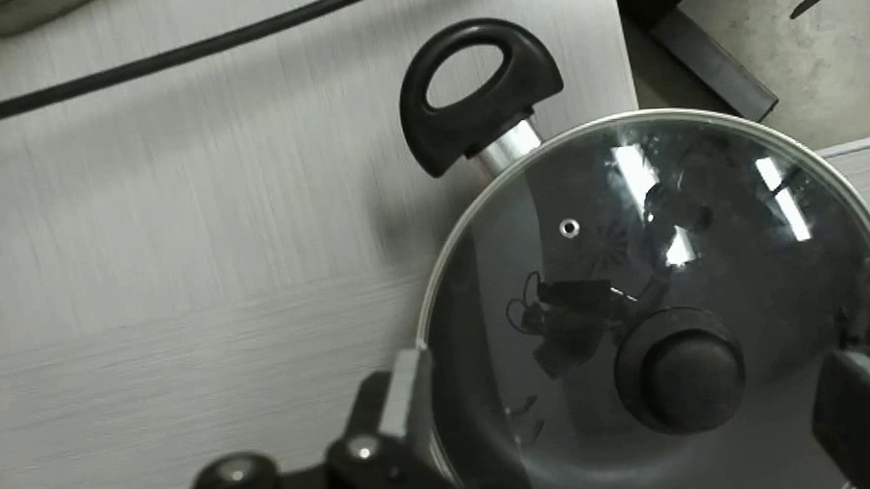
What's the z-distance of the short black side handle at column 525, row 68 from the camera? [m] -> 0.35
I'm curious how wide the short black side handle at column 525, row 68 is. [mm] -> 81
